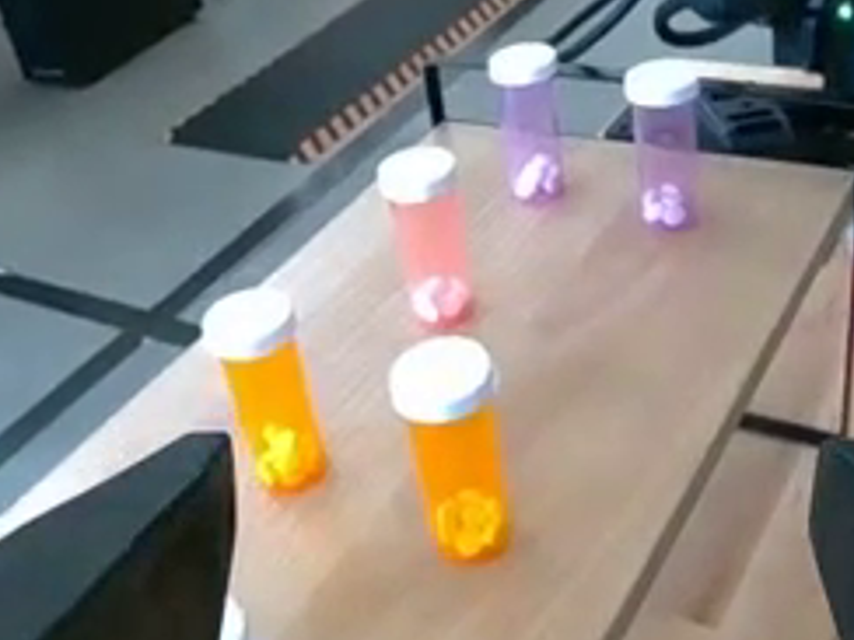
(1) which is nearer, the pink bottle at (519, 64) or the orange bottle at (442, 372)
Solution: The orange bottle
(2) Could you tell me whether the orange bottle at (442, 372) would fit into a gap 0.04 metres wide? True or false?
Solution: True
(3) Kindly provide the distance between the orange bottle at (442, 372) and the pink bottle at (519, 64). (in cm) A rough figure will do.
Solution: Approximately 19 centimetres
